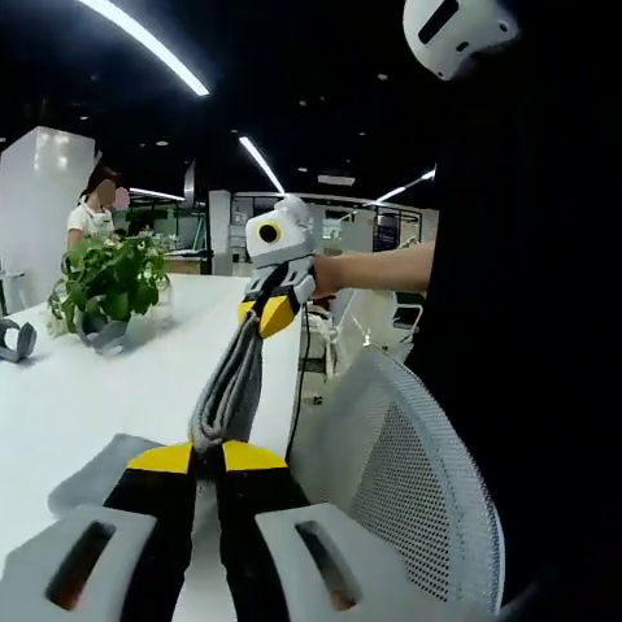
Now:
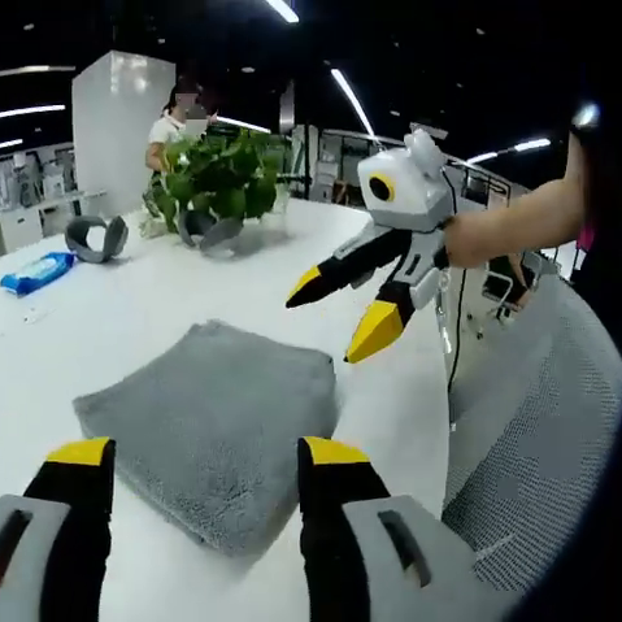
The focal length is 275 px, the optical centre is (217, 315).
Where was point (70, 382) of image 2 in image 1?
[2, 462]
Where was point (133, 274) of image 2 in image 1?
[43, 373]
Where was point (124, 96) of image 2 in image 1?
[46, 174]
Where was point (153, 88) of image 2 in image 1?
[74, 167]
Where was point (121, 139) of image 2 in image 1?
[40, 218]
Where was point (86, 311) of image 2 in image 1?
[7, 407]
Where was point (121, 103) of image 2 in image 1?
[43, 181]
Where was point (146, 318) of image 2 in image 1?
[49, 414]
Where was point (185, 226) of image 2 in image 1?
[82, 327]
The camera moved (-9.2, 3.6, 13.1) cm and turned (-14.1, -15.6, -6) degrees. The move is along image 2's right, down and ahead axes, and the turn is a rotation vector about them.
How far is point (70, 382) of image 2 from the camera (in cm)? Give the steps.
Same point in image 1: (2, 462)
Lens distortion: too large to triangulate
Depth by eye ~ 26.7 cm
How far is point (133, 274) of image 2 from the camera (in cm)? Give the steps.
Same point in image 1: (43, 373)
Lens distortion: too large to triangulate
Depth by eye ~ 52.3 cm
